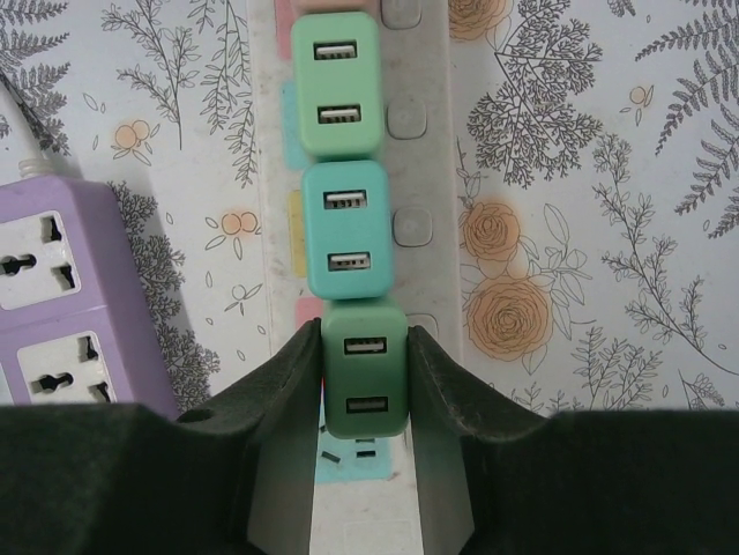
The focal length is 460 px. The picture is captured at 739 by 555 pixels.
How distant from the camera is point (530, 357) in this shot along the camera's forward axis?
21.4 centimetres

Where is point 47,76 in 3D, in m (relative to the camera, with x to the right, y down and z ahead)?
(-0.146, -0.090, 0.203)

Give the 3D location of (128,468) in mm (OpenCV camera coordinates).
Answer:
(-18, 14, 33)

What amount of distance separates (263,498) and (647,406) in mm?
217

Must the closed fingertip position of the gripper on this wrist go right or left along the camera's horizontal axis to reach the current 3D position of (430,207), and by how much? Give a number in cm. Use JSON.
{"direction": "right", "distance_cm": 2.5}

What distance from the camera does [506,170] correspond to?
207mm

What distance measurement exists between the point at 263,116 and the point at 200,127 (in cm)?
4.7

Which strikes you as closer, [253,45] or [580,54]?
[253,45]

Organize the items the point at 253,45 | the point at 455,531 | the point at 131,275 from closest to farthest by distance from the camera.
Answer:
the point at 455,531 < the point at 253,45 < the point at 131,275

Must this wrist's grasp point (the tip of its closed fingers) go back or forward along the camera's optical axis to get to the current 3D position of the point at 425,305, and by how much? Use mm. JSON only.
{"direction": "forward", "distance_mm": 32}

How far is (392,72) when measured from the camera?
174 millimetres

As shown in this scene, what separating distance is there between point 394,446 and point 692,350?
15.0 centimetres

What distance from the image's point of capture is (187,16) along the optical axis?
20.1cm

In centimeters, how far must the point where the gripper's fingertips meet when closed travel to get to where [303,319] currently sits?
4.1

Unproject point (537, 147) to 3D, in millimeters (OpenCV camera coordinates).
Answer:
(76, -58, 206)

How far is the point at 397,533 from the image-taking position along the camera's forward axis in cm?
18.8

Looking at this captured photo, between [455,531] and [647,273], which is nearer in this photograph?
[455,531]

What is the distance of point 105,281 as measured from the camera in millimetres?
183

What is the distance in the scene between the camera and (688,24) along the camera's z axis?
203 millimetres

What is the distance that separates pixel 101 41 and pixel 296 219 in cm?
12.6

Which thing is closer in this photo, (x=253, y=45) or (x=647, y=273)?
(x=253, y=45)

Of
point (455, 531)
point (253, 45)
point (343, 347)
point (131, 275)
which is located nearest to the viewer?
point (455, 531)

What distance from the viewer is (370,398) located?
0.132 metres

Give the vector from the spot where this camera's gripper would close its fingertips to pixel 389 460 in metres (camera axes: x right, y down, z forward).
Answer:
(0.009, 0.055, 0.033)

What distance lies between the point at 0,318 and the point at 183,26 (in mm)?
146

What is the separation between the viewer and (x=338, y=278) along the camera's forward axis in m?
0.134

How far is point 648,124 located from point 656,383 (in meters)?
0.121
